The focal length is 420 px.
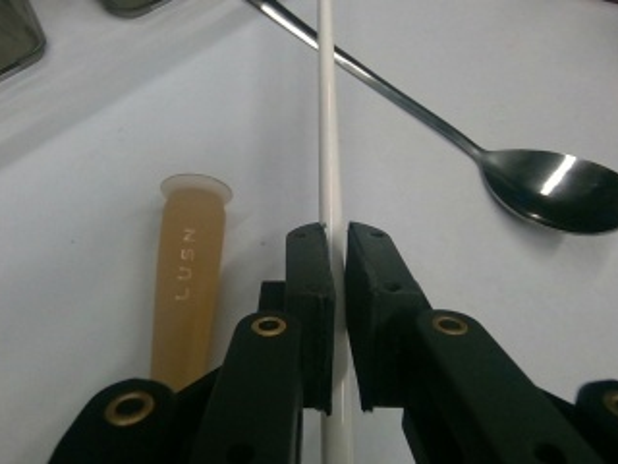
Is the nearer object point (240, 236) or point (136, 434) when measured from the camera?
point (136, 434)

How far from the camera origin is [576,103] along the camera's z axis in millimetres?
193

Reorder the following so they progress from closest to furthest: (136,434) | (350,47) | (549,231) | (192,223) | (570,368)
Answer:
1. (136,434)
2. (192,223)
3. (570,368)
4. (549,231)
5. (350,47)

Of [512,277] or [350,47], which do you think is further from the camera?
[350,47]

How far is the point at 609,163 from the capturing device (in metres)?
0.18

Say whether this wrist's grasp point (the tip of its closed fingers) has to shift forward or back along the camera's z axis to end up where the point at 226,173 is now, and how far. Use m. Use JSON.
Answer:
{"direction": "forward", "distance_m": 0.030}

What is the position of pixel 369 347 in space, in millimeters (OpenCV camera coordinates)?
(11, 21, 75)

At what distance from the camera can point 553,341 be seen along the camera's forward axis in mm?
141

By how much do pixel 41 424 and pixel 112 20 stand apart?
0.478 ft

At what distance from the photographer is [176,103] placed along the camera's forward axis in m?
0.15

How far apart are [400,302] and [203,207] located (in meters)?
0.07

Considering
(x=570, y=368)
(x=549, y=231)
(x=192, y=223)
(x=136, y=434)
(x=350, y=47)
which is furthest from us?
(x=350, y=47)

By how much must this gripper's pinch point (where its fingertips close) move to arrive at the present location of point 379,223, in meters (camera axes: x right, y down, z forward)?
(0.019, -0.010, 0.033)

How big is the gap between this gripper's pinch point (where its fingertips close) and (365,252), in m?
0.03

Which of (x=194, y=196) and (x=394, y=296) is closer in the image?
(x=394, y=296)

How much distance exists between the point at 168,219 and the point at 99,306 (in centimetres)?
3.2

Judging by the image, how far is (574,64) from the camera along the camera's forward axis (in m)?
0.20

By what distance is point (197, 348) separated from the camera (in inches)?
4.22

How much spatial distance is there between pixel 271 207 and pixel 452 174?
2.84 inches

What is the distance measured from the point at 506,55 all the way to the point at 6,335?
22.5 centimetres

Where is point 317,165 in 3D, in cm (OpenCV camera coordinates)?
(0.3, -2.4, 15.2)

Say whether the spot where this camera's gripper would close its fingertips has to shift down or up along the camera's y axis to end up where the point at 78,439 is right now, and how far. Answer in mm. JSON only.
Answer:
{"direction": "down", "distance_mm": 18}

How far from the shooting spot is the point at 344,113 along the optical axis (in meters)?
0.17

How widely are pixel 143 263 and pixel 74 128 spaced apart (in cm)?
5.6

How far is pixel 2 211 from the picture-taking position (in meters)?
0.12

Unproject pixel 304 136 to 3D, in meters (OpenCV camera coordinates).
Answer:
(-0.002, -0.036, 0.156)

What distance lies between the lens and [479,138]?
0.567ft
